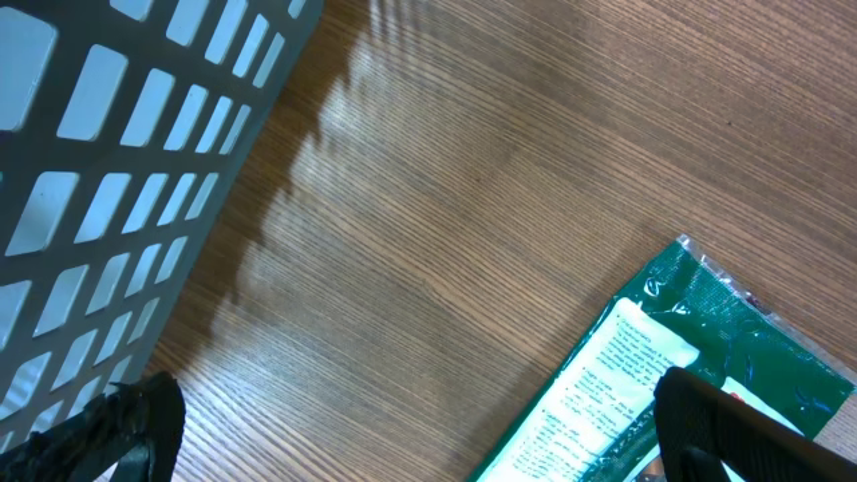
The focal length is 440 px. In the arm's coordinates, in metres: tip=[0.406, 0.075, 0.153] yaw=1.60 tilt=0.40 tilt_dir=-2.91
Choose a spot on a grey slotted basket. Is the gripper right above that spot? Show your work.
Grey slotted basket: at (143, 79)
Where the gripper would land: (451, 280)
Error right in the image ≈ -0.098 m
Error up in the image ≈ 0.083 m
Image right, in the arm's axes = (cos(yaw), sin(yaw)) = (cos(1.60), sin(1.60)) = (-0.029, 1.000)
Image up, in the arm's axes = (-sin(yaw), cos(yaw)) = (-1.000, -0.029)
Move = error right × image right + error up × image up = -0.098 × (-0.029, 1.000) + 0.083 × (-1.000, -0.029) = (-0.080, -0.100) m
Goal = tip + move = (0.406, 0.075) + (-0.080, -0.100) = (0.326, -0.025) m
Distance to move = √((-0.080)² + (-0.100)²) = 0.128 m
Lined up (within 0.02 m)? 0.128 ≥ 0.02, so no
